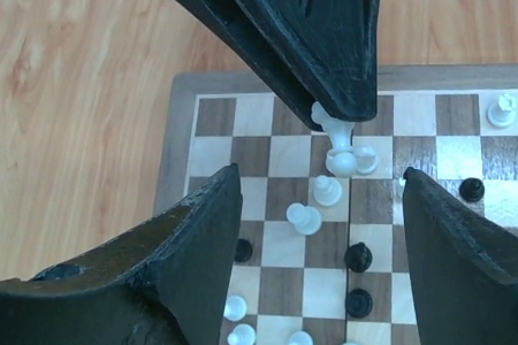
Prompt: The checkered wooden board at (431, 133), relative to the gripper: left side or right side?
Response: right

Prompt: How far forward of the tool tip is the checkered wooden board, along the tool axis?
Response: 5.1 in

